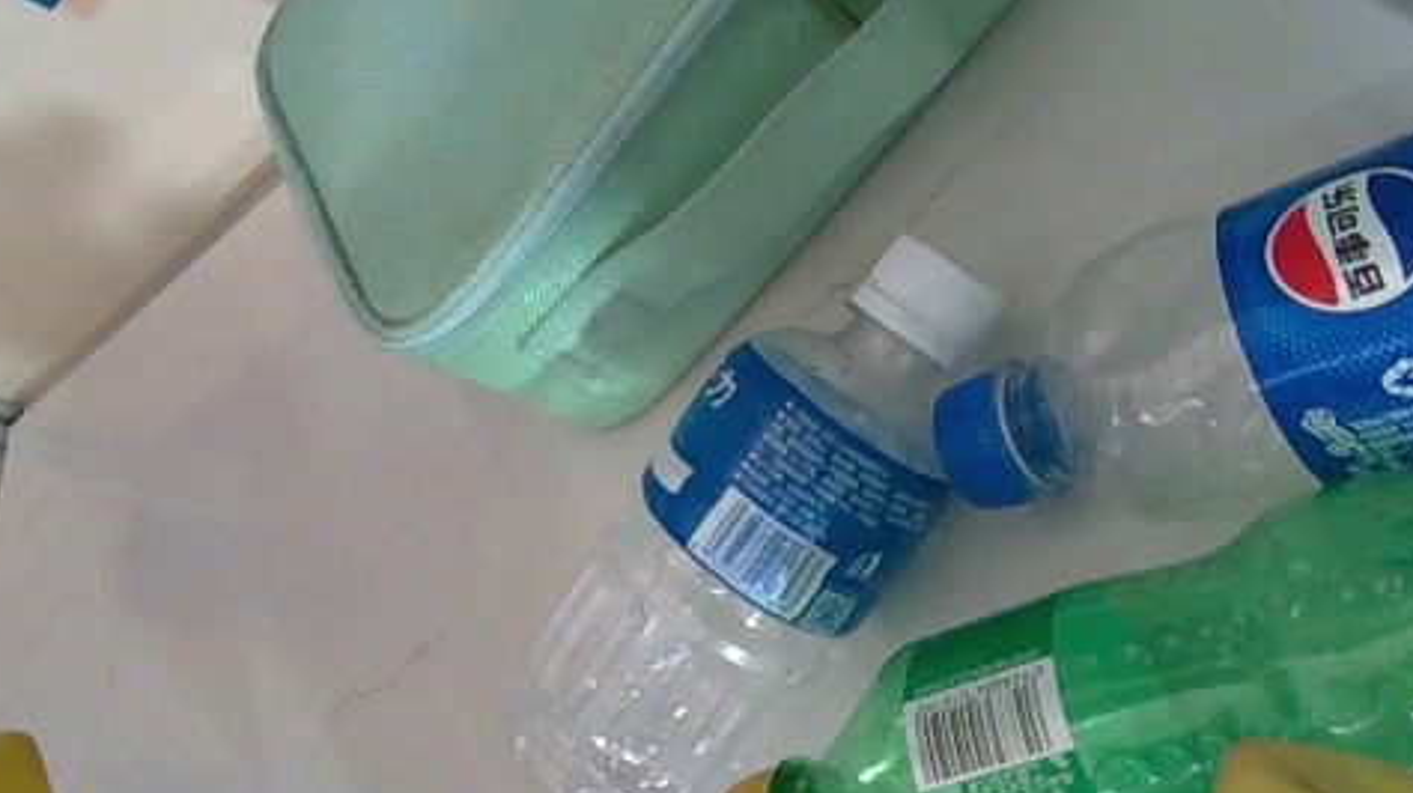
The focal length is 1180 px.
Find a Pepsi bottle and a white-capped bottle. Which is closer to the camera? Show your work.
Pepsi bottle: pixel (1366, 317), depth ≈ 18.9 cm
White-capped bottle: pixel (794, 484), depth ≈ 25.7 cm
Compare the depths: 18.9 < 25.7
Answer: Pepsi bottle
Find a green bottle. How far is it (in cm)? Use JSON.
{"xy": [1015, 788], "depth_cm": 20.0}
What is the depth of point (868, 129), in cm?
30.4
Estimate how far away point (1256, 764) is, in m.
0.088
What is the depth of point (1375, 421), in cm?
19.2
